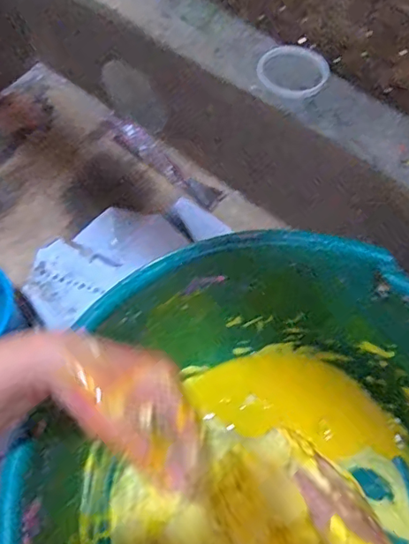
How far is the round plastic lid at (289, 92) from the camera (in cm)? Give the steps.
Opposite edges: (256, 72), (330, 72)
True span ≈ 9.9 cm
Span in the image = 330 - 256 = 74 px
Focal length ≈ 520 px
Distance from the camera = focal length × true span / span in the image = 520 × 9.9 / 74 = 69.6 cm
